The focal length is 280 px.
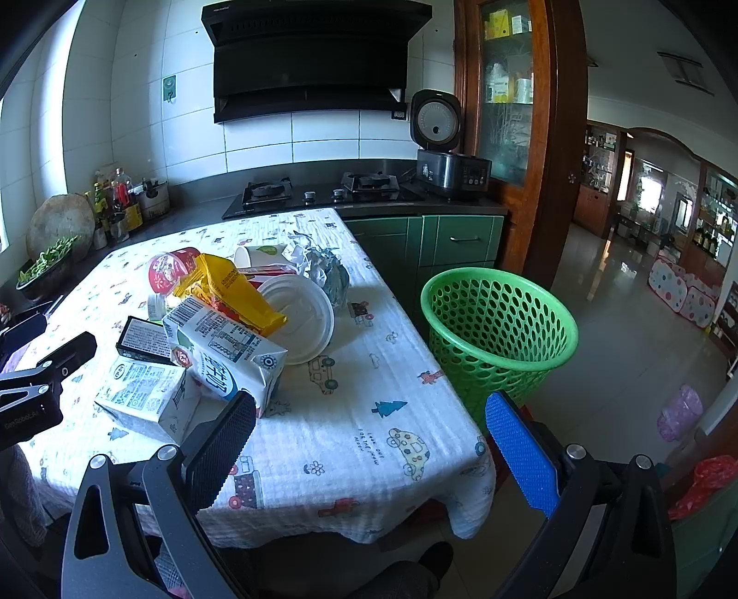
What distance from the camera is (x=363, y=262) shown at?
1.630 feet

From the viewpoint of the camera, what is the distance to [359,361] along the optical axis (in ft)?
0.97

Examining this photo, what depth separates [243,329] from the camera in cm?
21.8

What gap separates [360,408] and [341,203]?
0.84 meters

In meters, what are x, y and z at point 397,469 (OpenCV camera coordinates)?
(0.023, 0.122, 0.199)

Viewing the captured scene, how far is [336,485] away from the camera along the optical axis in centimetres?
18.6

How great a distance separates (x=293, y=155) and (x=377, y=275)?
1.08 m

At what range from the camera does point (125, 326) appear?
22.2 centimetres

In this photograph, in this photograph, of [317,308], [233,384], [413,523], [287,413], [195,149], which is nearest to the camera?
[233,384]

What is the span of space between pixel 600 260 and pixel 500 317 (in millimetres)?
3616

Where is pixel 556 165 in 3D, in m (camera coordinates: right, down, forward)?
(0.751, -0.592, 0.829)

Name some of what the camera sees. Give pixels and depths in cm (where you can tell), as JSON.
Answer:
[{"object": "green basket", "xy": [497, 322], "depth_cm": 55.9}, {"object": "stove", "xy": [318, 191]}, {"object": "white plastic lid", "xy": [300, 322], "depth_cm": 30.3}]

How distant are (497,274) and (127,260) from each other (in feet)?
3.04

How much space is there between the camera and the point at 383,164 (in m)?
1.31

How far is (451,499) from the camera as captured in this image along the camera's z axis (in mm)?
254

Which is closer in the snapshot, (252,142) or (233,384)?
(233,384)

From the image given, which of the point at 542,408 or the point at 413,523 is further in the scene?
the point at 542,408

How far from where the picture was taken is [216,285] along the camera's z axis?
209mm
